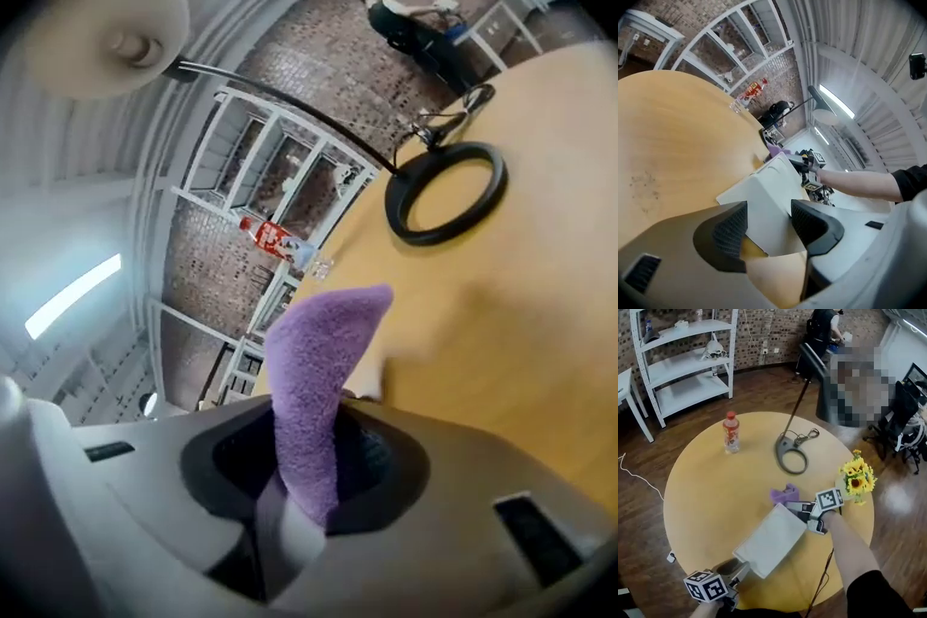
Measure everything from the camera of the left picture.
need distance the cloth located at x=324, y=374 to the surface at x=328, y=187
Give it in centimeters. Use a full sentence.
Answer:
In the real scene, the cloth located at x=324, y=374 and the surface at x=328, y=187 are separated by 224.9 cm, point to point.
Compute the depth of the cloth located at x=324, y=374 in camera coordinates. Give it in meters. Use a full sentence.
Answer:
The estimated depth of the cloth located at x=324, y=374 from the camera is 0.089 m.
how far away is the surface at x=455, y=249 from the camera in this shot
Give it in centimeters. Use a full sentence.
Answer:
Measured from the camera, the surface at x=455, y=249 is 12.5 cm away.
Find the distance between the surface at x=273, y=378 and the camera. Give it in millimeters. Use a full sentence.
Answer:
The distance between the lens and the surface at x=273, y=378 is 89 mm.
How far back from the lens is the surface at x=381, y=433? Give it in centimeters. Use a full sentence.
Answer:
From the lens, the surface at x=381, y=433 is about 6.5 cm away.
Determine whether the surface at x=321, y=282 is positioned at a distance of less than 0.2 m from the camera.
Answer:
No.
